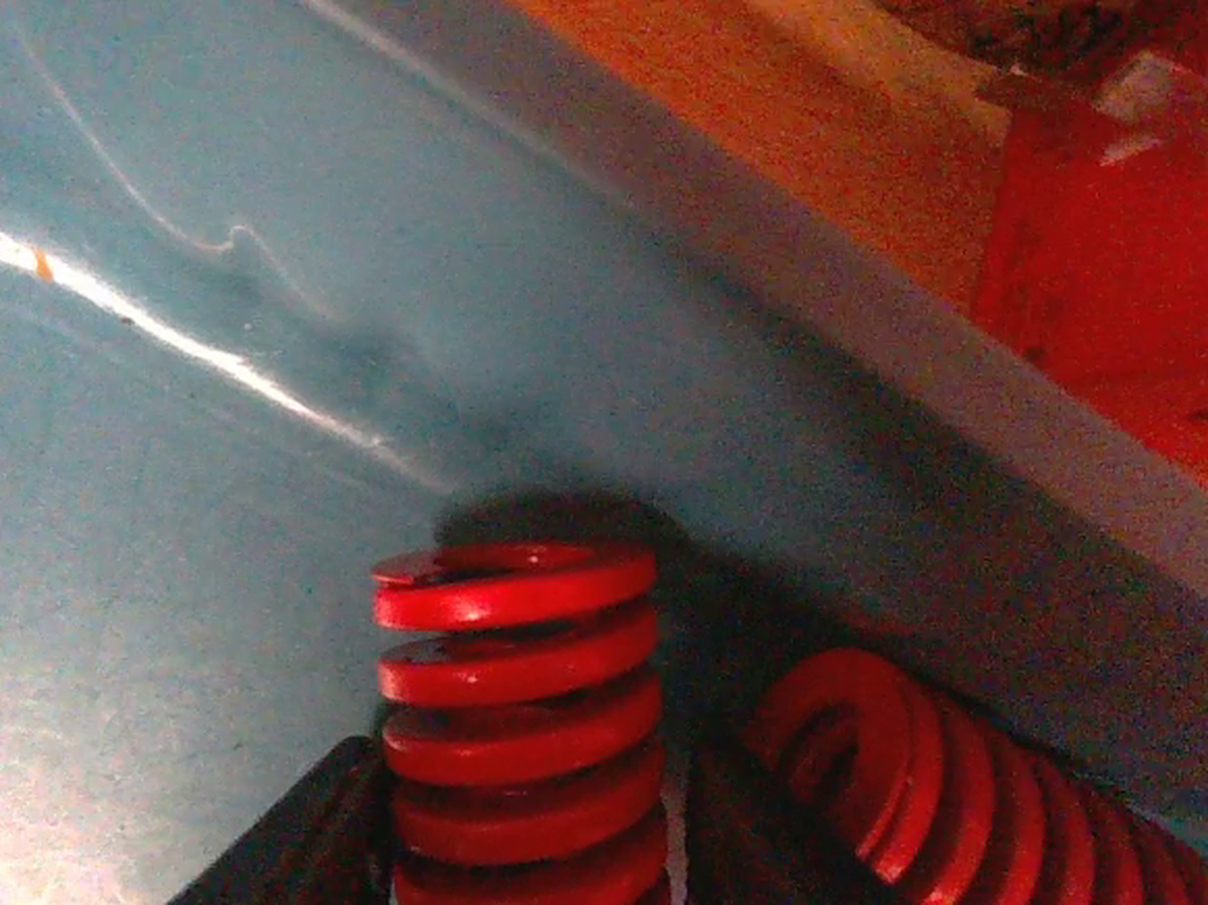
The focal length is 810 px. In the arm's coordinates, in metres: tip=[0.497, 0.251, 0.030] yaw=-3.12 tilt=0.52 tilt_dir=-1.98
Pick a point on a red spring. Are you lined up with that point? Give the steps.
Red spring: at (524, 748)
Going straight down, the gripper lands at: (544, 772)
Error right in the picture: about -0.007 m
Error up in the picture: about 0.010 m
Picture right, in the arm's axes = (cos(yaw), sin(yaw)) = (cos(-3.12), sin(-3.12)) = (-1.000, -0.022)
Picture up, in the arm's axes = (-sin(yaw), cos(yaw)) = (0.022, -1.000)
Move = error right * picture right + error up * picture up = -0.007 * (-1.000, -0.022) + 0.010 * (0.022, -1.000) = (0.007, -0.010) m
New position = tip + move = (0.497, 0.251) + (0.007, -0.010) = (0.504, 0.241) m
Distance to move = sqrt(0.007^2 + (-0.010)^2) = 0.012 m
Lined up (within 0.02 m)? 0.012 < 0.02, so yes
